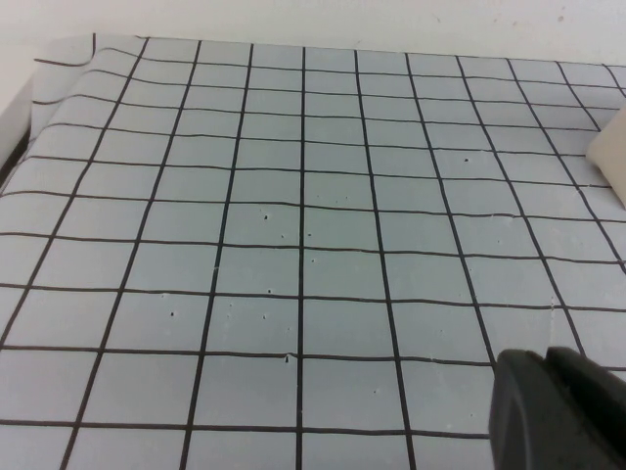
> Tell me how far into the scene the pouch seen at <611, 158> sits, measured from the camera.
41.8 centimetres.
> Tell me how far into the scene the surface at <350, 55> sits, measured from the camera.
56.0 centimetres.
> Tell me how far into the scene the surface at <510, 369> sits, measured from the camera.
10.2 centimetres.
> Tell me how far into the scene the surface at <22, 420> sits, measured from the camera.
26.3 centimetres.
